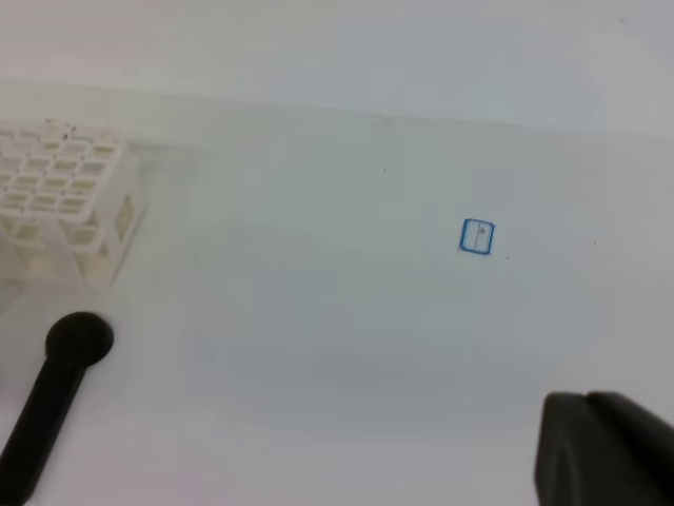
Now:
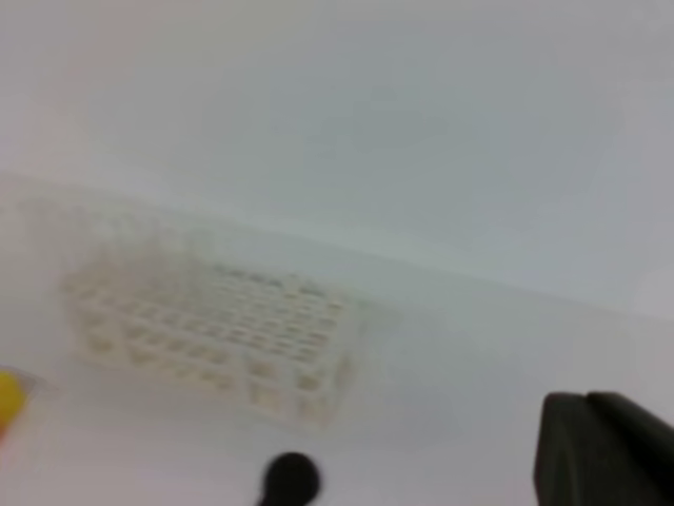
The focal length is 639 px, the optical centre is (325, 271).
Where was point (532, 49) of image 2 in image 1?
out of view
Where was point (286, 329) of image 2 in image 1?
[48, 181]
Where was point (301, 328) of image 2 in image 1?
[65, 178]
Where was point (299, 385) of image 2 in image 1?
[73, 240]
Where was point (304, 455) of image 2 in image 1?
[92, 313]
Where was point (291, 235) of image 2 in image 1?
[53, 80]
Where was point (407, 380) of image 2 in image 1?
[200, 220]
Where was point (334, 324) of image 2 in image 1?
[103, 169]
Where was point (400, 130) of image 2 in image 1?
out of view
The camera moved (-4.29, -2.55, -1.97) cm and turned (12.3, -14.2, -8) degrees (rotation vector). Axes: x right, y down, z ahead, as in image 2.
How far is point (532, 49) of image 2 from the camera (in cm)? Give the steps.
Same point in image 1: out of view, so can't triangulate
Depth: about 53.4 cm
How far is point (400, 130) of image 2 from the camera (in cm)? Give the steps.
Same point in image 1: out of view, so can't triangulate
Depth: about 62.4 cm
